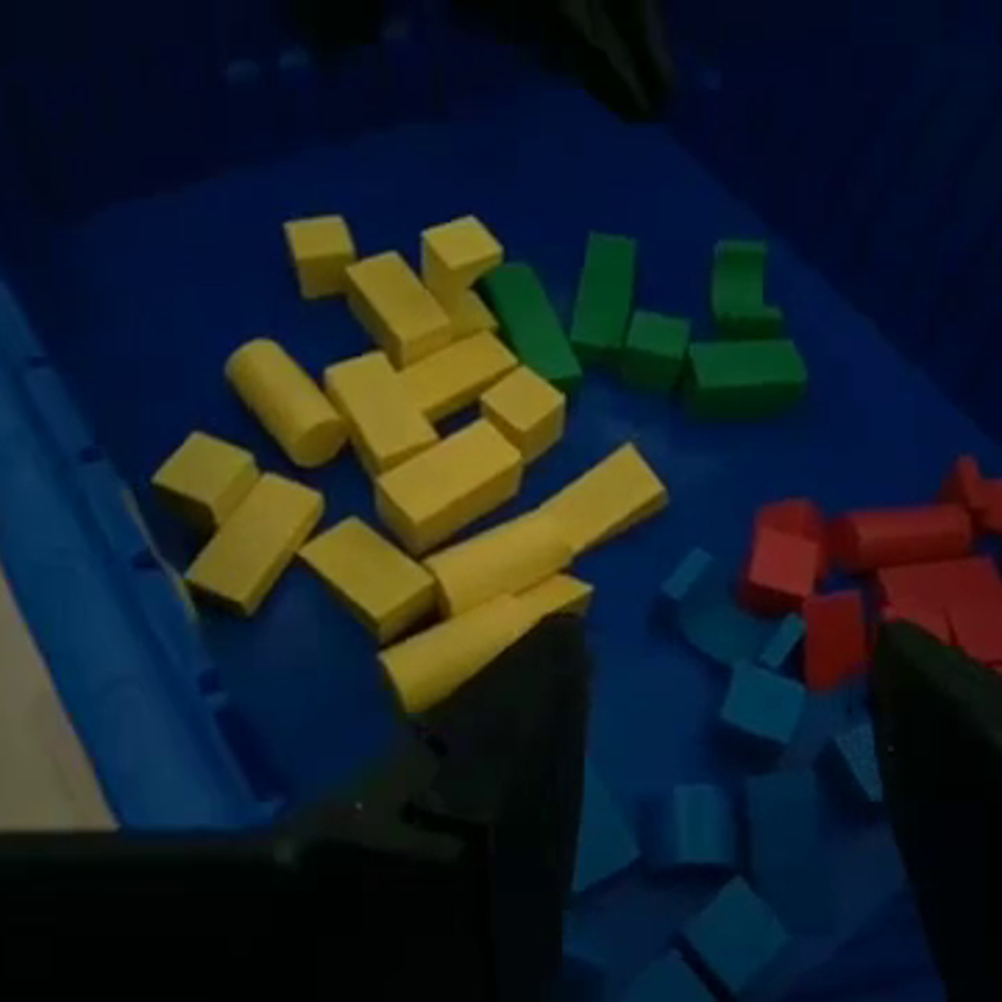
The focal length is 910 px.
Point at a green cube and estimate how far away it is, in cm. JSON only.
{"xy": [658, 343], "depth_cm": 47.4}
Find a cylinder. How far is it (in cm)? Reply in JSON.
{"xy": [279, 391], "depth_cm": 41.5}
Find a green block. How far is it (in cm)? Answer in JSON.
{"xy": [608, 279], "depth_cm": 49.9}
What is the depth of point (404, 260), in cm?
50.4
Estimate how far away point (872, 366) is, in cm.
52.0
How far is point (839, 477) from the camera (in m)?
0.473
